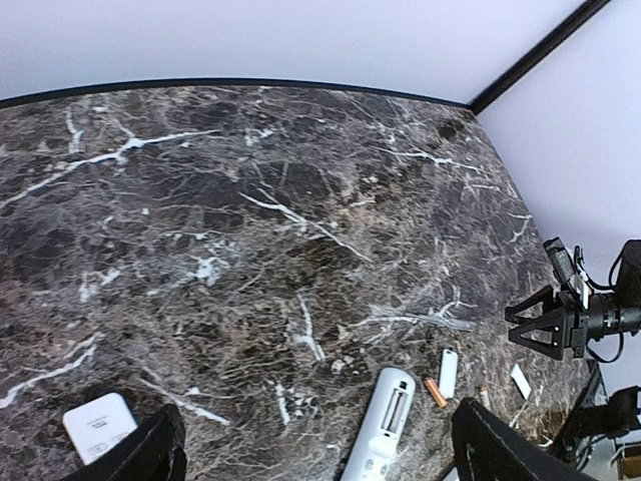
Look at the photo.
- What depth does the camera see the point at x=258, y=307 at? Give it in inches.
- about 12.7 in
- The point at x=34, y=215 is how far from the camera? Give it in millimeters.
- about 250 mm
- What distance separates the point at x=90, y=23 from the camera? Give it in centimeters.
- about 26.6 cm
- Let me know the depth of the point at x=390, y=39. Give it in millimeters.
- about 482 mm
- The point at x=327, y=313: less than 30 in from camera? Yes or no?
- yes
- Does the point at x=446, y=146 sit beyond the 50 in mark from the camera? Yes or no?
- no
